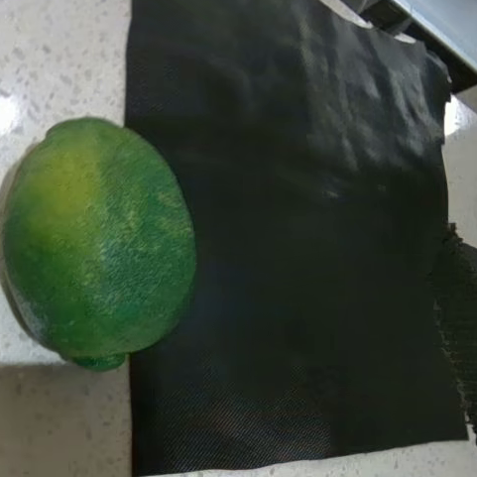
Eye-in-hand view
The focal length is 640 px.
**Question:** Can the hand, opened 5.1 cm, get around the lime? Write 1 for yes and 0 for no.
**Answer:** 0

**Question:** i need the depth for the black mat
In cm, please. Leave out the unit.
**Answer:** 34.0

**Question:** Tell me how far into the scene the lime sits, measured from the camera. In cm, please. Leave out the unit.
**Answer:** 20.3

